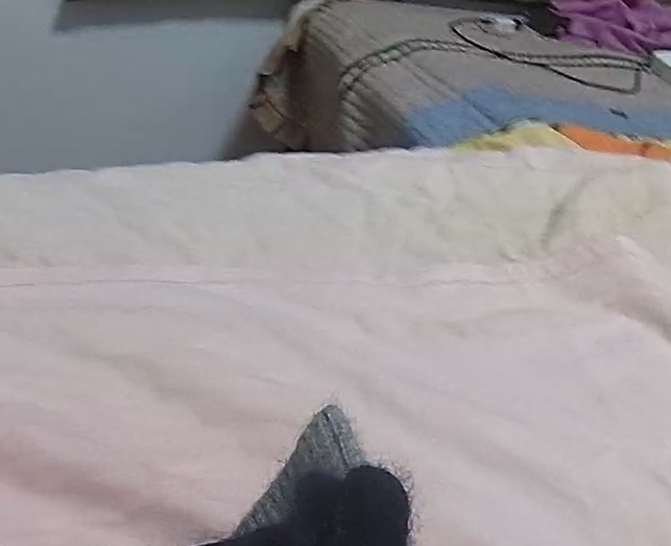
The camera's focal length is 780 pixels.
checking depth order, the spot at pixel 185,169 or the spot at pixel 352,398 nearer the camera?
spot at pixel 352,398

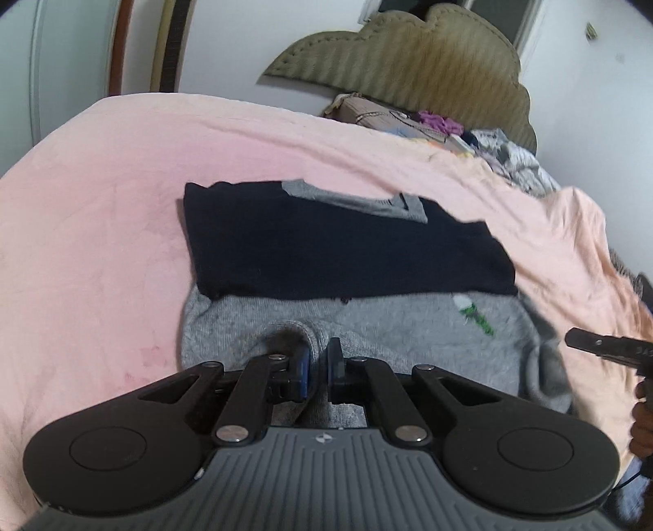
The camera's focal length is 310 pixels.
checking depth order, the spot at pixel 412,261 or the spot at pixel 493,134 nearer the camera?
spot at pixel 412,261

